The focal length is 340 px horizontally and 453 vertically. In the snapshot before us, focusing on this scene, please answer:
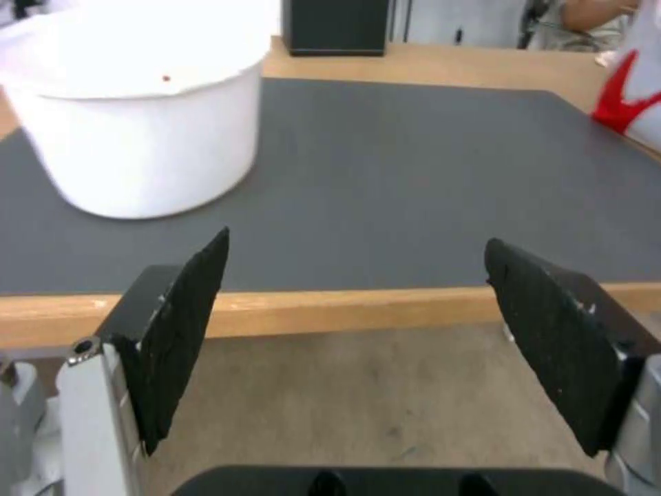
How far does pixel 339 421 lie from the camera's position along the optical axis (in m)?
1.011

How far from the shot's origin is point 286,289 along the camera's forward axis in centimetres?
24.8

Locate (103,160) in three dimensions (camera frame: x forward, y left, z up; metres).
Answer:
(0.248, 0.169, 0.050)

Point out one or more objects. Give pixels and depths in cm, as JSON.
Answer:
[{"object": "bowl", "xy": [138, 116], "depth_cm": 23.3}, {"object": "mat", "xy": [413, 180], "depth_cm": 36.1}]

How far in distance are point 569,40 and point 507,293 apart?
240.7 centimetres

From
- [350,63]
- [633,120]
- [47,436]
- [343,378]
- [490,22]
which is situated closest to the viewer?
[47,436]

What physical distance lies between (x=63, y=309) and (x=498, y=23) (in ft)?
13.078

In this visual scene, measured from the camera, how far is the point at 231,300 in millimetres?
241

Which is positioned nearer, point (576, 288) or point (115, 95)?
point (576, 288)

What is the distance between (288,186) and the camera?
337 mm

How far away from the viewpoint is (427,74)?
2.064ft

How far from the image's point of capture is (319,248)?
11.05 inches

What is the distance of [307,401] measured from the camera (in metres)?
1.050

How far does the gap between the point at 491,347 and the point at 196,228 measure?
4.021 feet

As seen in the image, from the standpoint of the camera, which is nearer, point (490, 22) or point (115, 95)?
point (115, 95)

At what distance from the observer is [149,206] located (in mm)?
277

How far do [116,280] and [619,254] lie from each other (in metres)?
0.422

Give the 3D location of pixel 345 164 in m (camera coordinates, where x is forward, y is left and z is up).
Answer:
(0.374, -0.017, 0.071)
